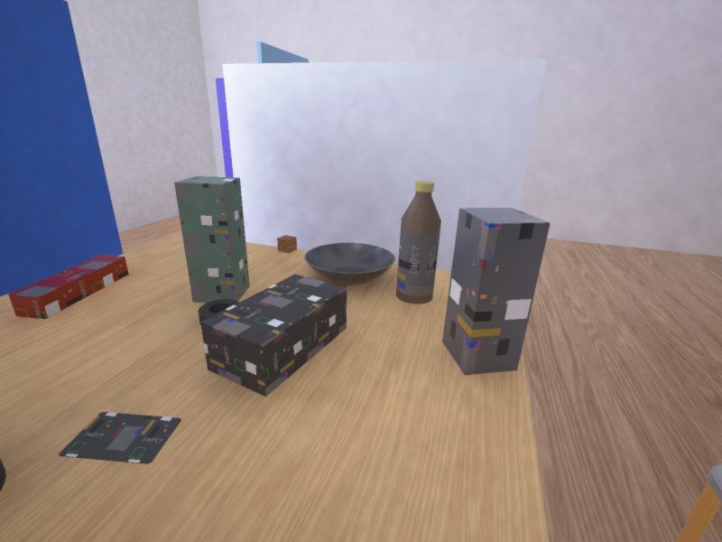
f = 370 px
Prompt: Which object, the bowl seen at (349, 262) or the bottle seen at (419, 247), has more distance to the camera?
Response: the bowl

Prompt: Along the viewing direction, how far away is the card seen at (122, 437)?
Response: 34.9 centimeters

Prompt: Length of the straight line joining the card seen at (122, 437) and the bottle seen at (419, 247)?
Response: 44.5 centimeters

